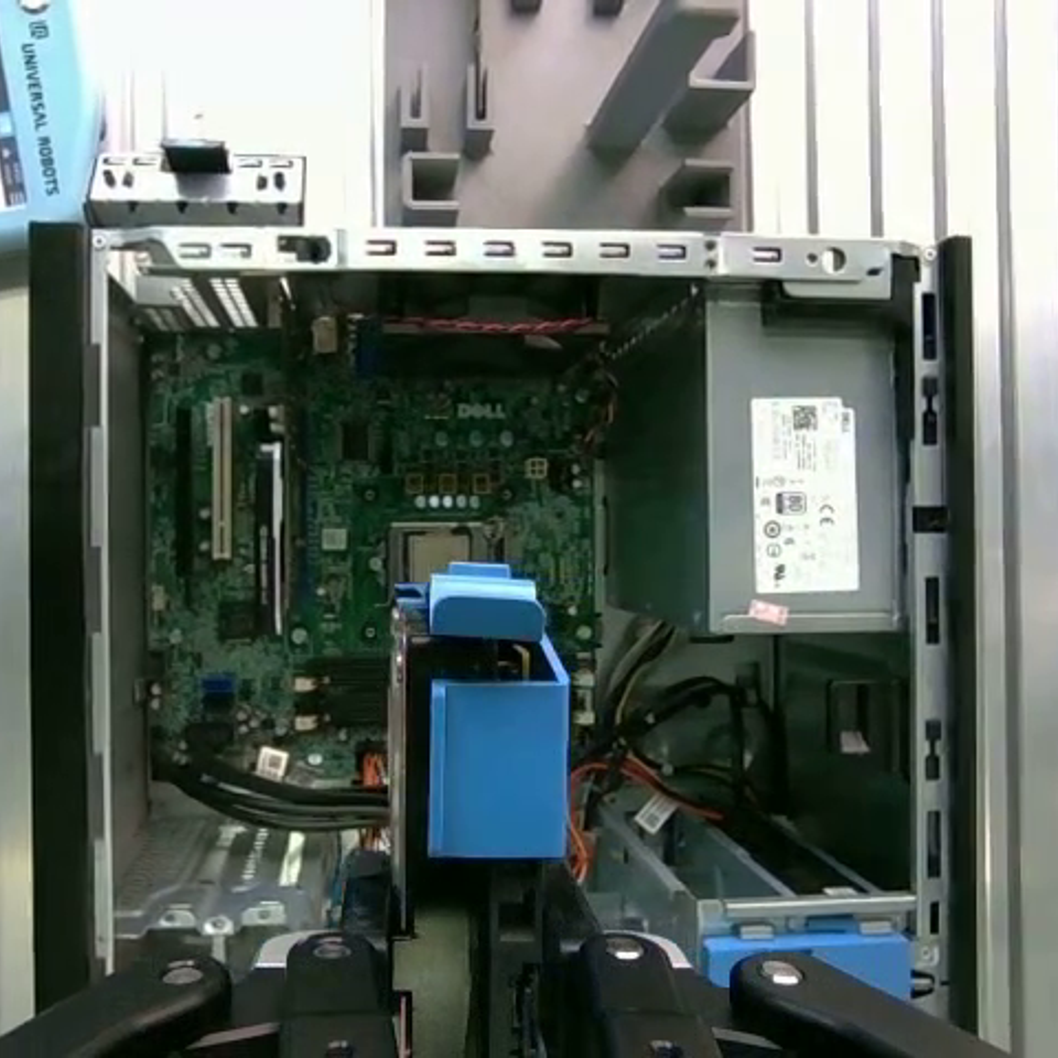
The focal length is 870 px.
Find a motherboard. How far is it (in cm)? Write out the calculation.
Position in the image: (351, 457)
Opposite edges: (148, 549), (596, 549)
Size in pixels = 596 - 148 = 448 px
Actual size ≈ 24.4 cm
Distance from the camera = focal length * actual size / size in pixels = 870 * 24.4 / 448 = 47.4 cm
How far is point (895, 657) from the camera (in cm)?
36.9
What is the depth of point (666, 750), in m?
0.494
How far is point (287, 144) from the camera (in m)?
0.492
